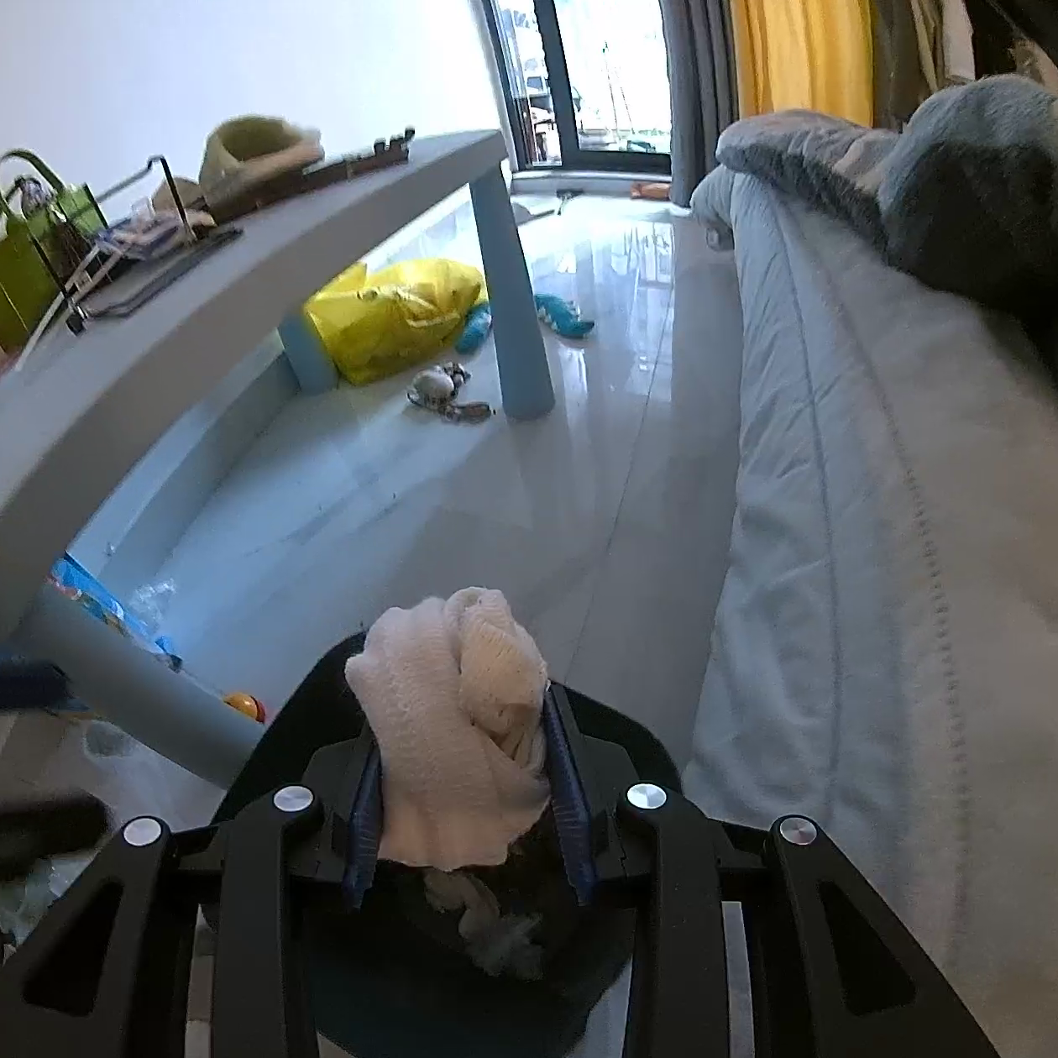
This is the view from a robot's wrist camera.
The distance between the lens and the white cloth near 449,680 is 97 mm.
The range from the camera to the yellow bag near 388,320 is 878 mm.
A straight line from the yellow bag near 388,320 to the white cloth near 449,680 would be 928 mm long.
